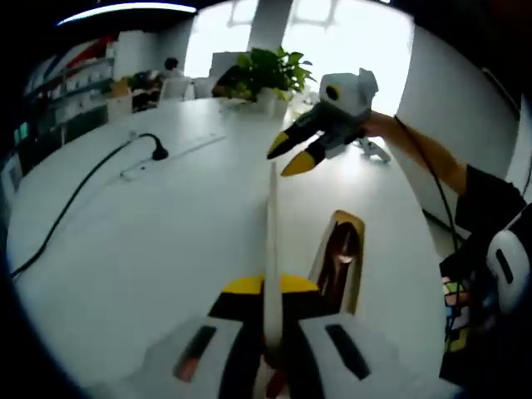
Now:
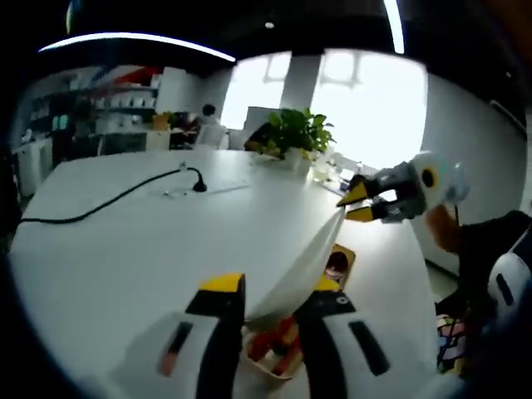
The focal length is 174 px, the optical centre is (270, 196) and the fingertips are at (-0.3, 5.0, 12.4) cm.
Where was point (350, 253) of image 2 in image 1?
[357, 221]
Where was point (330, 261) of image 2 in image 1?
[336, 236]
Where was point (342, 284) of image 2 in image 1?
[357, 266]
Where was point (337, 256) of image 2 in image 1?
[346, 233]
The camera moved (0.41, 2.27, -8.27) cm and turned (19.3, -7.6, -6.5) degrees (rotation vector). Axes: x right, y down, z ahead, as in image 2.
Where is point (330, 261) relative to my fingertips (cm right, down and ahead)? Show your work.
In image 1: (336, 236)
Lens distortion: small
Without the rotation = (336, 236) rotated by (-19.3, 7.6, 6.5) degrees = (368, 323)
Shift in y = 323 - 261 = 62 px
Pixels from centre = 323 - 196 = 127 px
Depth = (focal length × move down - pixels from centre × move ahead) / shift = (174 × 2.27 - 127 × (-8.27)) / 62 = (394.98 - (-1050.29)) / 62 = 1445.27 / 62 = 23.3 cm
Right of the camera ≈ 8.7 cm
Down from the camera ≈ 9.4 cm
From the fingertips = (right, down, depth) - fingertips = (8.7, 9.4, 23.3) - (-0.3, 5.0, 12.4) = (9.0, 4.4, 10.9) cm
Is that point where the fingertips would close? no
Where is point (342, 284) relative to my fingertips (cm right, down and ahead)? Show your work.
In image 1: (357, 266)
Lens distortion: significant, but it mostly cancels in the depth
Without the rotation = (357, 266) rotated by (-19.3, 7.6, 6.5) degrees = (401, 376)
Shift in y = 376 - 284 = 92 px
Pixels from centre = 376 - 196 = 180 px
Depth = (focal length × move down - pixels from centre × move ahead) / shift = (174 × 2.27 - 180 × (-8.27)) / 92 = (394.98 - (-1488.6)) / 92 = 1883.58 / 92 = 20.5 cm
Right of the camera ≈ 10.0 cm
Down from the camera ≈ 12.2 cm
From the fingertips = (right, down, depth) - fingertips = (10.0, 12.2, 20.5) - (-0.3, 5.0, 12.4) = (10.3, 7.2, 8.1) cm
Is that point where the fingertips would close? no
